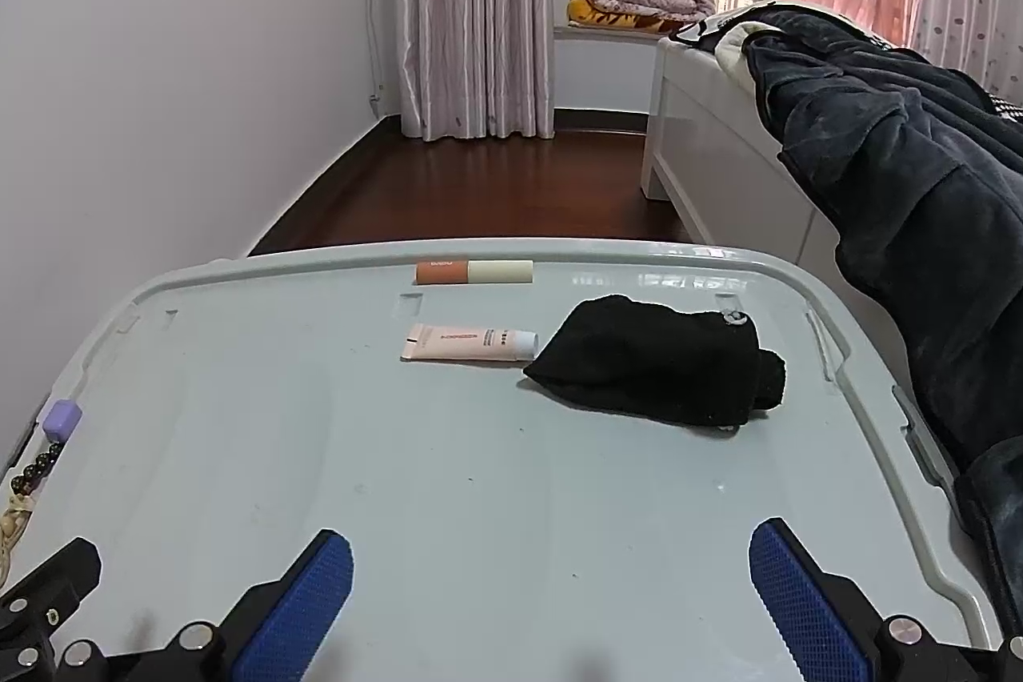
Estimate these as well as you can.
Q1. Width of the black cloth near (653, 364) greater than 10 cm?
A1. no

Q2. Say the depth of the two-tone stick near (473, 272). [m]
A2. 0.332 m

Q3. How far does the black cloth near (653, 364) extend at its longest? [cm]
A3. 13.0 cm

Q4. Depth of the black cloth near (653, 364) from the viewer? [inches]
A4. 9.5 in

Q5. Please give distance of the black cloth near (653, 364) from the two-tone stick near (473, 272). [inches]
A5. 6.1 in

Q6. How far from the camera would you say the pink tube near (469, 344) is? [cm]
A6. 29.0 cm

